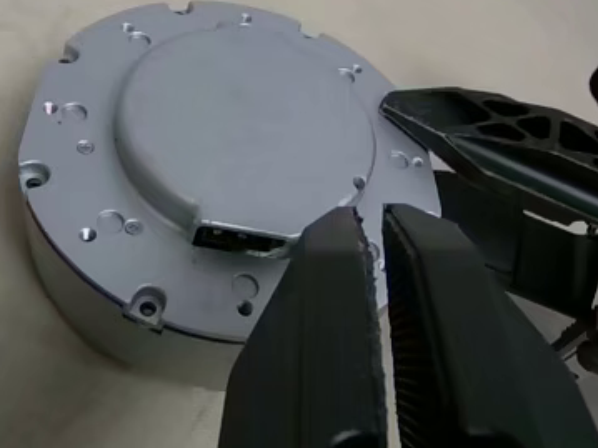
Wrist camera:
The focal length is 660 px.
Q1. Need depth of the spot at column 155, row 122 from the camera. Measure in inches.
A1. Around 5.3 inches

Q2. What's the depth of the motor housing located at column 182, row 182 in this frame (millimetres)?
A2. Around 126 millimetres

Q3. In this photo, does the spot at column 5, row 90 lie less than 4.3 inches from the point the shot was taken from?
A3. No

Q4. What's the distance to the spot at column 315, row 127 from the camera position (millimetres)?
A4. Around 142 millimetres

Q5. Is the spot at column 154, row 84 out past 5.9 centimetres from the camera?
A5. Yes

